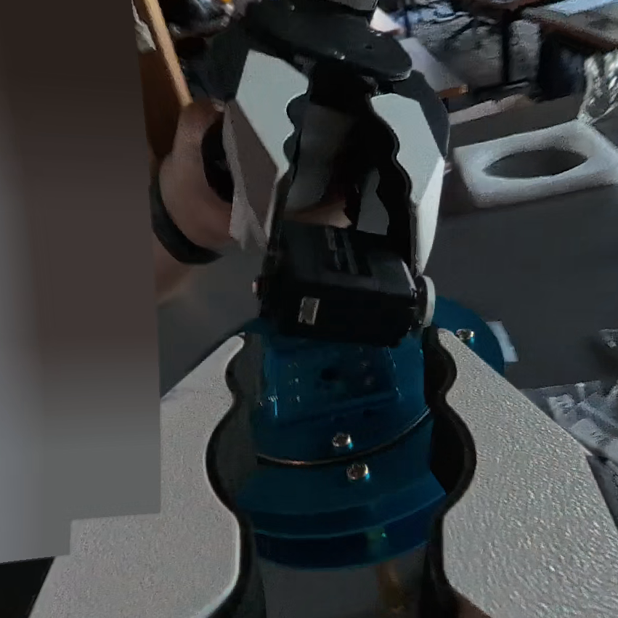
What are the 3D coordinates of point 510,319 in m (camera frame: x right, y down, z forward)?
(0.119, 0.007, 0.336)

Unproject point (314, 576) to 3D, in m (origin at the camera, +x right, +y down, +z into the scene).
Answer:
(0.003, 0.109, 0.226)

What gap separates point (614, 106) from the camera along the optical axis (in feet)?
1.82

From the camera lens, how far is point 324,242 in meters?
0.18

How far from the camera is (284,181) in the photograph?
0.19m

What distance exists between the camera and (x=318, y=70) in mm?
257

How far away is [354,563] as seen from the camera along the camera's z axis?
0.556ft

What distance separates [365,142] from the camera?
9.64 inches

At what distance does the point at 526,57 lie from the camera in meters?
4.71

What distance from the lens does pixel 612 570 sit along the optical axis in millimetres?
68

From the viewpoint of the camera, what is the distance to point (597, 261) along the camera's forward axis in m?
0.36
